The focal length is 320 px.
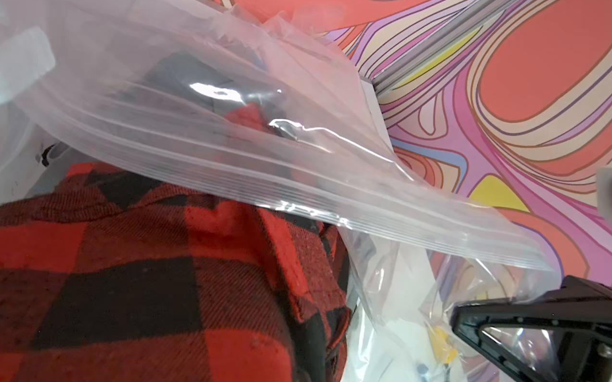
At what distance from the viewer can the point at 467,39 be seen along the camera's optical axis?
0.711 meters

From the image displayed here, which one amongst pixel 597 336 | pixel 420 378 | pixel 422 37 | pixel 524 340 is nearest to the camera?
pixel 597 336

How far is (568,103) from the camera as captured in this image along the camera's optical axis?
1.946 feet

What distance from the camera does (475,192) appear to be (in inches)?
26.87

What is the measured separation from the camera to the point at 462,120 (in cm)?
70.9

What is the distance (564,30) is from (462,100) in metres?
0.181

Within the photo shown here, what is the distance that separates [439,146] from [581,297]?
0.577 meters

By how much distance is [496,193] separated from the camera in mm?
657

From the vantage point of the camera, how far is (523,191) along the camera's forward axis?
0.627m

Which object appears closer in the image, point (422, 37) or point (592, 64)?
point (592, 64)

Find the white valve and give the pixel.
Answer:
(8, 65)

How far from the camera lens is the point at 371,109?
2.468 ft

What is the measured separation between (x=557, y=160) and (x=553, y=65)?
158 mm

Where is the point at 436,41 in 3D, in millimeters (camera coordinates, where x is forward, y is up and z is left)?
(732, 299, -276)

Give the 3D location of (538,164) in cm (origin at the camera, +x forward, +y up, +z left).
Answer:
(61.5, 4.3, -41.4)

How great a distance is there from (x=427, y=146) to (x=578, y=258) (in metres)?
0.327

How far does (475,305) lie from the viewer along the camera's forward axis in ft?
0.676
